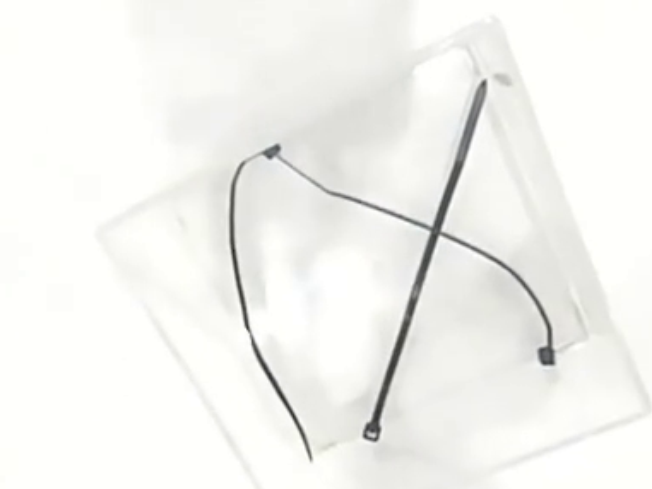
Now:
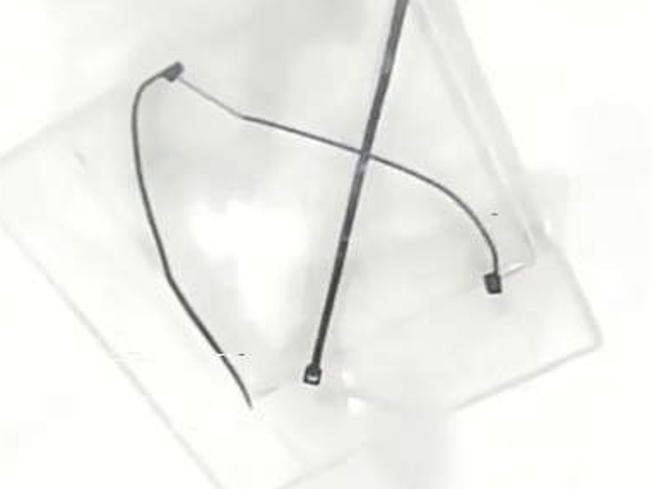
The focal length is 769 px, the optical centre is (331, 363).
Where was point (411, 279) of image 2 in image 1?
[469, 348]
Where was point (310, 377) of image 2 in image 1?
[369, 433]
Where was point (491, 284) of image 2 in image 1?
[545, 356]
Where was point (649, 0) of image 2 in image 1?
out of view
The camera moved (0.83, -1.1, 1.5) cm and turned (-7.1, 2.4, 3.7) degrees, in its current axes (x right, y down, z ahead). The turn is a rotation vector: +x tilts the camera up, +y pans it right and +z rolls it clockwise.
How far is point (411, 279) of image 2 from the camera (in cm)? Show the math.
Same point in image 1: (469, 348)
Lens distortion: small
With the camera's turn undone = (469, 348) rotated by (7.1, -2.4, -3.7) degrees = (433, 244)
Disparity in y = 244 - 279 = -35 px
Pixels from centre = 244 - 363 = -119 px
Depth = (focal length * move down - pixels from centre * move ahead) / disparity = (769 * (-1.1) - (-119) * 1.5) / (-35) = (-845.9 - (-178.5)) / (-35) = -667.4 / (-35) = 19.1 cm
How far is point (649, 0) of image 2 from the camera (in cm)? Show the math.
Same point in image 1: out of view, so can't triangulate
Estimated depth: about 16.7 cm
